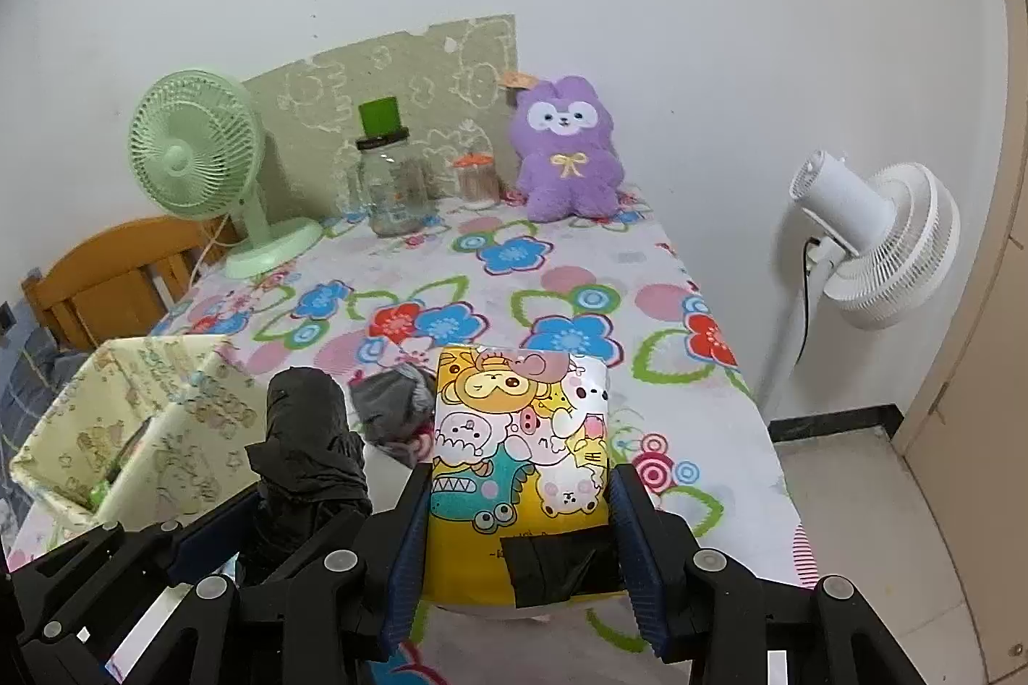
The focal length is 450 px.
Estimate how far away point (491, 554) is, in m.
0.098
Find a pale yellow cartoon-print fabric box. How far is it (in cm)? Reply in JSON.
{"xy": [203, 407], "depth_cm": 21.1}
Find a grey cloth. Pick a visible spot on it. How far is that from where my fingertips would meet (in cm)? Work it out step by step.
Where the fingertips would meet: at (527, 485), depth ≈ 12.9 cm
Grey cloth: at (392, 401), depth ≈ 27.0 cm
Ahead = object depth - fingertip depth = 27.0 - 12.9 = 14.1 cm
Right of the fingertips ≈ -8.3 cm
Down from the fingertips ≈ -1.2 cm
Distance = √(ahead² + right² + down²) = √(14.1² + (-8.3)² + (-1.2)²) = 16.4 cm
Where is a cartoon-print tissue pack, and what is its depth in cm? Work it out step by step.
Position in the image: (521, 420)
Edges: (432, 476), (605, 486)
Span in the image = √((605 - 432)² + (486 - 476)²) = 173 px
Physical span ≈ 4.4 cm
Depth = focal length × physical span / span in the image = 450 × 4.4 / 173 = 11.4 cm
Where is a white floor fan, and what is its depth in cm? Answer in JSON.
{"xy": [887, 253], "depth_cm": 45.2}
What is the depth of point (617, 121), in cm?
59.3
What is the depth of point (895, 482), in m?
0.902
